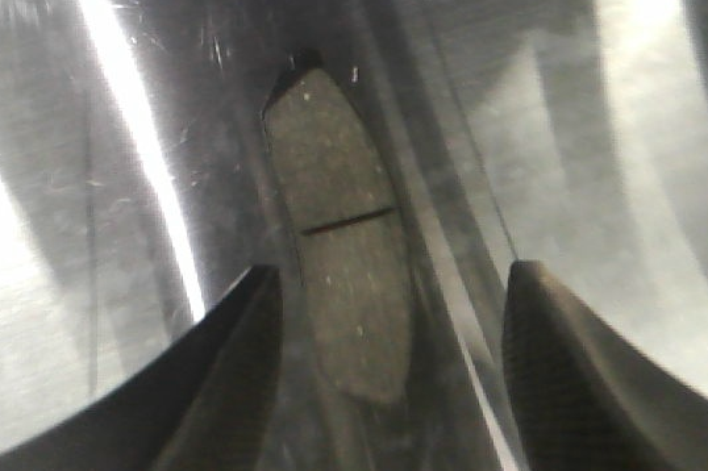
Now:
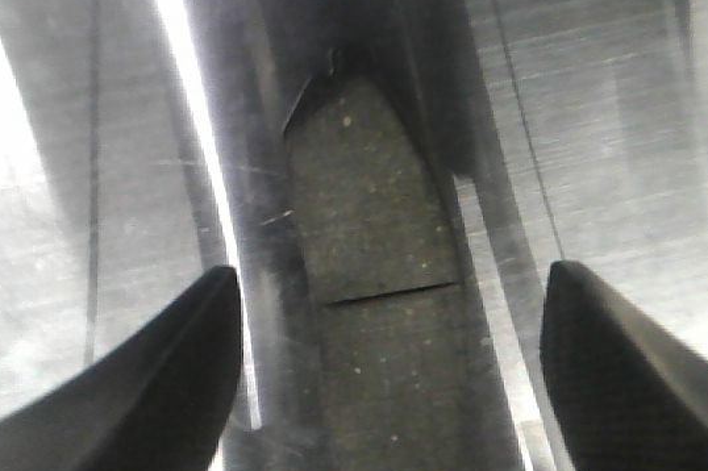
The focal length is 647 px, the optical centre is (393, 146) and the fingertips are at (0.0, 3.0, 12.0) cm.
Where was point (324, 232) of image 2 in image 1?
[296, 178]
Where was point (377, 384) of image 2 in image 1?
[343, 290]
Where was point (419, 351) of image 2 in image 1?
[372, 262]
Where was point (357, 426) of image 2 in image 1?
[332, 324]
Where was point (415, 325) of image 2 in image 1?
[368, 242]
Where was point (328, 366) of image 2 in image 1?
[306, 278]
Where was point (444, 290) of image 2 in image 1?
[386, 214]
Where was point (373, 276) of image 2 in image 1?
[334, 207]
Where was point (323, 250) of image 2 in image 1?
[296, 192]
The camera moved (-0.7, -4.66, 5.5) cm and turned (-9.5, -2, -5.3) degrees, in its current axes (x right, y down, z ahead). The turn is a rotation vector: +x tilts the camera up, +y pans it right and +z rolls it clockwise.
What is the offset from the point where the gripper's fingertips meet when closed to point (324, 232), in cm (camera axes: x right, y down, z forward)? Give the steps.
In image 1: (296, 178)
Lens distortion: small
With the camera's turn undone = (296, 178) rotated by (9.5, 2, 5.3) degrees = (321, 62)
Parallax in y = 62 − 232 = -170 px
Pixels from centre = 62 − 146 = -84 px
Depth = (focal length × move down − pixels from centre × move ahead) / parallax = (647 × (-4.66) − (-84) × 5.5) / (-170) = (-3015.02 − (-462)) / (-170) = -2553.02 / (-170) = 15.0 cm
Right of the camera = (x − centre x) × depth / focal length = (324 − 393) × 15.0 / 647 = -1.6 cm
Down from the camera = (y − centre y) × depth / focal length = (232 − 146) × 15.0 / 647 = 2.0 cm
Offset = (right, down, depth) − fingertips = (-1.6, 2.0, 15.0) − (0.0, 3.0, 12.0) = (-1.6, -1.0, 3.0) cm
Between the fingers? no
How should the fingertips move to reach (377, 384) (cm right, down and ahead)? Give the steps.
In image 1: (343, 290)
Lens distortion: small
With the camera's turn undone = (343, 290) rotated by (9.5, 2, 5.3) degrees = (359, 176)
Parallax in y = 176 − 384 = -208 px
Pixels from centre = 176 − 146 = 30 px
Depth = (focal length × move down − pixels from centre × move ahead) / parallax = (647 × (-4.66) − 30 × 5.5) / (-208) = (-3015.02 − 165) / (-208) = -3180.02 / (-208) = 15.3 cm
Right of the camera = (x − centre x) × depth / focal length = (377 − 393) × 15.3 / 647 = -0.4 cm
Down from the camera = (y − centre y) × depth / focal length = (384 − 146) × 15.3 / 647 = 5.6 cm
Offset = (right, down, depth) − fingertips = (-0.4, 5.6, 15.3) − (0.0, 3.0, 12.0) = (-0.4, 2.6, 3.3) cm
Between the fingers? no
